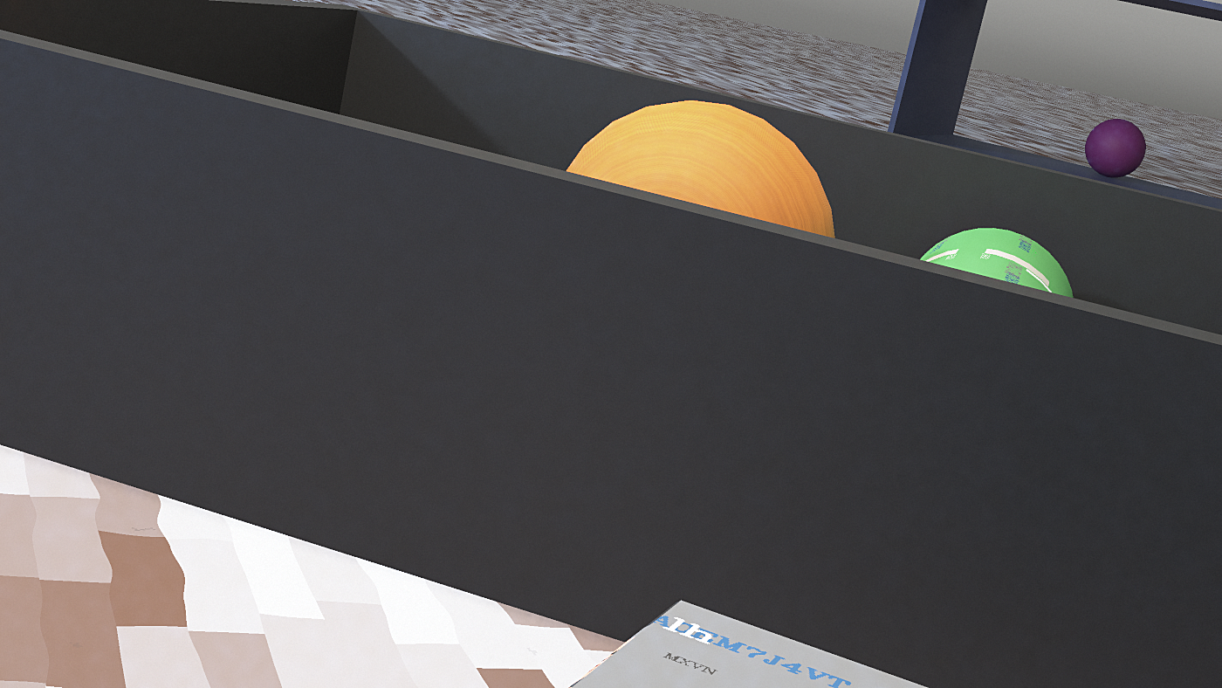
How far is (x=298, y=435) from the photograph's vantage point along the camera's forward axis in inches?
11.79

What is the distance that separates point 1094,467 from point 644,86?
33.0cm

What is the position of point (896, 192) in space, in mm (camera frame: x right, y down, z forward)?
(94, -50, 550)

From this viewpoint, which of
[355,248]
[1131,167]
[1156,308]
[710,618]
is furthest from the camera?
[1131,167]

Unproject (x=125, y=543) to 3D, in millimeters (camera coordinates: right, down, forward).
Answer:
(-82, 34, 285)

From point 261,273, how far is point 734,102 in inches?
11.45

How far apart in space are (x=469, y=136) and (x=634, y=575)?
0.326 m

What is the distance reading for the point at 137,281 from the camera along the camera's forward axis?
303 mm

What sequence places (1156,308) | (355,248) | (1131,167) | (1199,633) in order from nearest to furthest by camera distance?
(1199,633), (355,248), (1156,308), (1131,167)

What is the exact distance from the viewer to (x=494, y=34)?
1869mm

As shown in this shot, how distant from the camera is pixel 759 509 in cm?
27.8

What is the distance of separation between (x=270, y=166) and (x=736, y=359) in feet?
0.290

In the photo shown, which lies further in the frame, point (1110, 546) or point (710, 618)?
point (1110, 546)

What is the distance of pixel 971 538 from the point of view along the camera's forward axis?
0.269 m

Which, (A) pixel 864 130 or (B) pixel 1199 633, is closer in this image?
(B) pixel 1199 633

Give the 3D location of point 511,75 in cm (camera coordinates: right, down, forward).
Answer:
(-3.4, -9.3, 57.9)

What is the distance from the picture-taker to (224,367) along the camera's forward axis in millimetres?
301

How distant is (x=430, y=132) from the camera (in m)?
0.591

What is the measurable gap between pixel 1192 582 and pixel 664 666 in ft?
0.375

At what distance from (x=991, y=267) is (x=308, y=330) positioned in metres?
0.201

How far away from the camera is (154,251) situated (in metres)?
0.301

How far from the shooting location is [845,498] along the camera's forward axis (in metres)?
0.274
